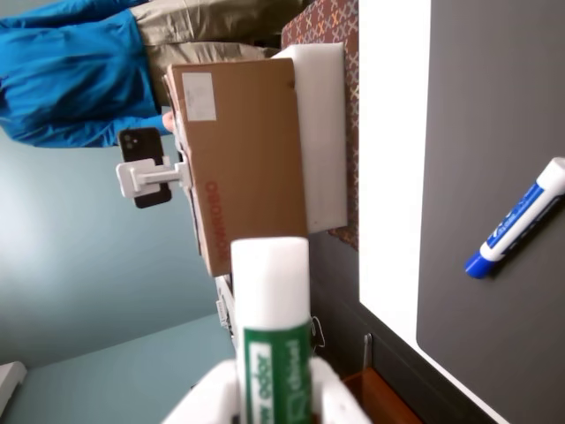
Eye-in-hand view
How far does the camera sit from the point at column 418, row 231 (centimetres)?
I'd estimate 36.7 cm.
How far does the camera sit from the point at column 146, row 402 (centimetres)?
I'd estimate 226.4 cm.
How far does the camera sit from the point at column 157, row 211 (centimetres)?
I'd estimate 234.2 cm.
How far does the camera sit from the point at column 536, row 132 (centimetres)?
I'd estimate 22.7 cm.
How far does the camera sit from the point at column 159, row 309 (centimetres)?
I'd estimate 266.3 cm.
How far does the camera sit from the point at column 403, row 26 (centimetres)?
I'd estimate 32.3 cm.
